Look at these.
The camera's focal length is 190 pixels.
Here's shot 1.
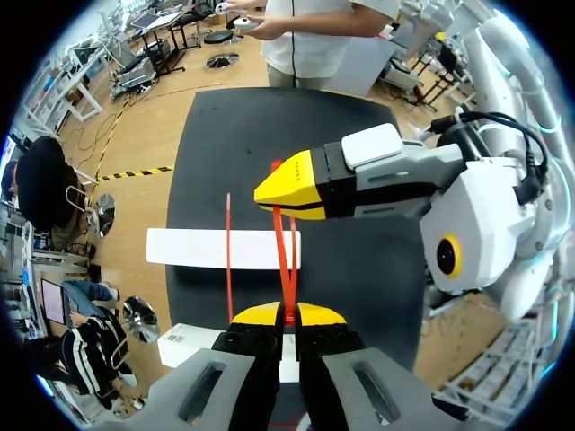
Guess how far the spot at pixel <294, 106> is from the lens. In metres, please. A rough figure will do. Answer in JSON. {"result_m": 0.49}
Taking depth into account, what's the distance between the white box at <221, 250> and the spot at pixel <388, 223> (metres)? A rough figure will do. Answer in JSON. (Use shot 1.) {"result_m": 0.41}
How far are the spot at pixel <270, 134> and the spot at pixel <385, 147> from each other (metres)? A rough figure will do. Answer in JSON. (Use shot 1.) {"result_m": 0.44}
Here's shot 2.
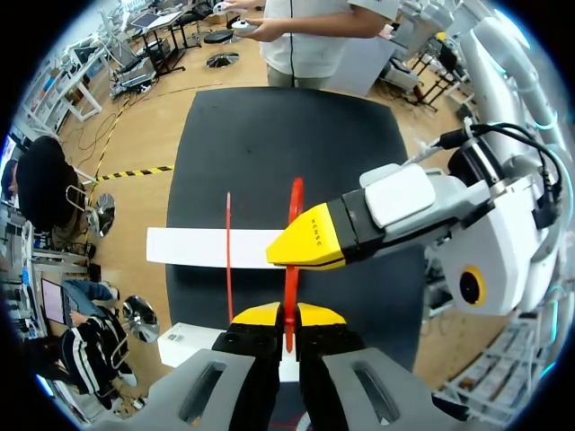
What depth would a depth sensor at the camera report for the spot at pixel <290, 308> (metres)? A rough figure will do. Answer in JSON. {"result_m": 0.11}
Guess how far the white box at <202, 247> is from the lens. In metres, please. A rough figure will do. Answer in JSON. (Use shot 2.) {"result_m": 0.28}
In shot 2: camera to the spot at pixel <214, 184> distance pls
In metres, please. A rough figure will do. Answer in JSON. {"result_m": 0.41}
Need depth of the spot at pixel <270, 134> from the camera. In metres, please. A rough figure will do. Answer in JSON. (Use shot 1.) {"result_m": 0.46}
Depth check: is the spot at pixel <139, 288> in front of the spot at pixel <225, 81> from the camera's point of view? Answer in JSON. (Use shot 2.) {"result": true}
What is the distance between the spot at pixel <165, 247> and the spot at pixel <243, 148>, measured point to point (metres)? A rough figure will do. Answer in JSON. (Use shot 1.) {"result_m": 0.30}
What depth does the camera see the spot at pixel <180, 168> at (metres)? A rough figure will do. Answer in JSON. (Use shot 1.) {"result_m": 0.41}
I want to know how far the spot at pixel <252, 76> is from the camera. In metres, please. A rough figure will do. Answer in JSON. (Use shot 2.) {"result_m": 1.39}
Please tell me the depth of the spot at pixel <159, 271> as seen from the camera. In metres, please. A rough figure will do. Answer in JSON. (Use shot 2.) {"result_m": 1.03}
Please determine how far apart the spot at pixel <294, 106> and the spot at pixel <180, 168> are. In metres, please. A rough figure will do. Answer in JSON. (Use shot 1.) {"result_m": 0.36}
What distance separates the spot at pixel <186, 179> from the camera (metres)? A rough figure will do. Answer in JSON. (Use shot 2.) {"result_m": 0.41}
